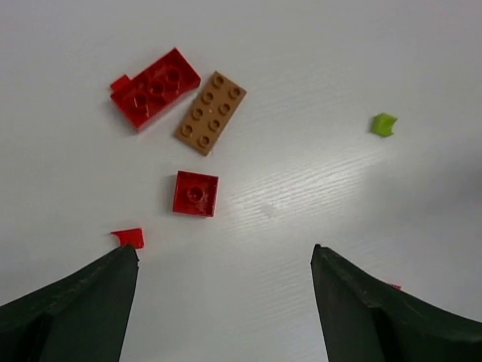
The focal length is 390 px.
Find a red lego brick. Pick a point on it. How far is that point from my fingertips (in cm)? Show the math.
Where the fingertips would meet: at (222, 256), depth: about 14.9 cm
Red lego brick: at (144, 96), depth: about 30.1 cm
Forward = object depth - fingertip depth = 30.1 - 14.9 = 15.2 cm
Right of the fingertips: about -6.7 cm
Down from the fingertips: about -10.4 cm
Distance = sqrt(forward^2 + right^2 + down^2) = sqrt(15.2^2 + (-6.7)^2 + (-10.4)^2) = 19.6 cm
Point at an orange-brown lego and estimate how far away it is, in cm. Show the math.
Location: (220, 97)
Edge pixels: (190, 145), (230, 81)
Apparent span = sqrt((230 - 190)^2 + (145 - 81)^2) = 75 px
Real span: about 6.3 cm
Depth = focal length * real span / apparent span = 390 * 6.3 / 75 = 32.8 cm
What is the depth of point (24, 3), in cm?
30.2
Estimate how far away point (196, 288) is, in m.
0.317
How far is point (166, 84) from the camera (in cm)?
30.2
